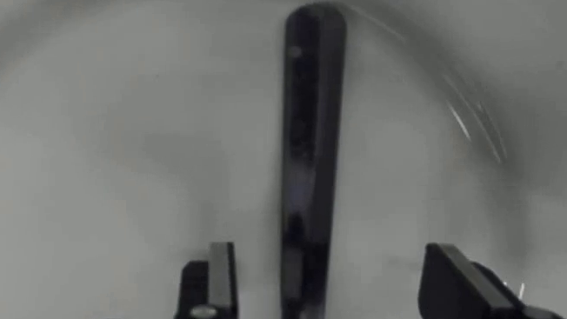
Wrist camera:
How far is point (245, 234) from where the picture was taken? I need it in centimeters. The camera is 17.3 centimeters from point (245, 234).
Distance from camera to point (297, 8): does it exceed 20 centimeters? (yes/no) No
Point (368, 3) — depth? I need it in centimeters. 16.8 centimeters from the camera.
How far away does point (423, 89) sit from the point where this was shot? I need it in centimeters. About 17.4 centimeters from the camera.
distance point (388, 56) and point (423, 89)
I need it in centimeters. Best guess: 1.4 centimeters.
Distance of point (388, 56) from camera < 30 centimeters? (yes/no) Yes
